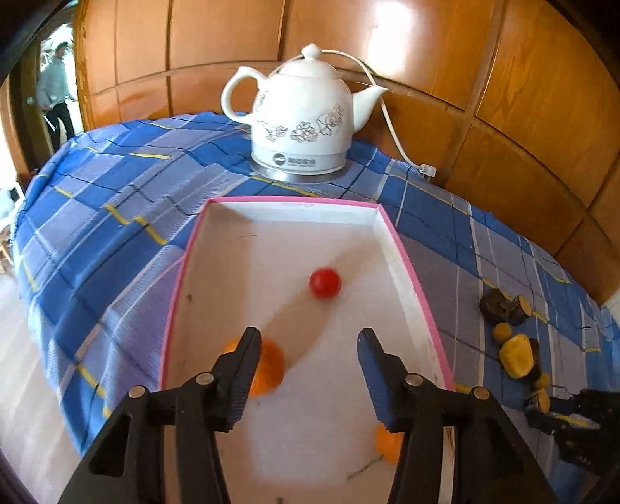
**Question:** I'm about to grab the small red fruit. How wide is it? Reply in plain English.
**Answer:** The small red fruit: about 0.026 m.

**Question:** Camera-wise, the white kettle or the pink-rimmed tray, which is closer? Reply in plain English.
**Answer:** Looks like the pink-rimmed tray.

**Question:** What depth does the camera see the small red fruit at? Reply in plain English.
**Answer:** That's 0.183 m.

